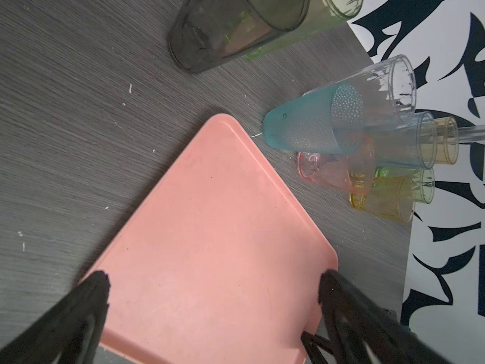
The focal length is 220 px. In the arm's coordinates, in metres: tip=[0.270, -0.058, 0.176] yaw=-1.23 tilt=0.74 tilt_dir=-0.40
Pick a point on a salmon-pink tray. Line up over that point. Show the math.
Salmon-pink tray: at (216, 260)
Going straight down, the gripper lands at: (126, 217)
Offset right in the picture ~ 0.114 m
Offset up in the picture ~ -0.065 m
Picture right, in the arm's axes = (cos(yaw), sin(yaw)) = (cos(-1.23), sin(-1.23)) = (0.334, -0.942)
Picture up, in the arm's axes = (-sin(yaw), cos(yaw)) = (0.942, 0.334)
Move = offset right * picture right + offset up * picture up = 0.114 * (0.334, -0.942) + (-0.065) * (0.942, 0.334) = (-0.023, -0.129) m
Target = tip + move = (0.270, -0.058) + (-0.023, -0.129) = (0.247, -0.187) m
Length of the move = sqrt((-0.023)**2 + (-0.129)**2) = 0.131 m
Lined up before moving (within 0.02 m)? 0.131 >= 0.02, so no
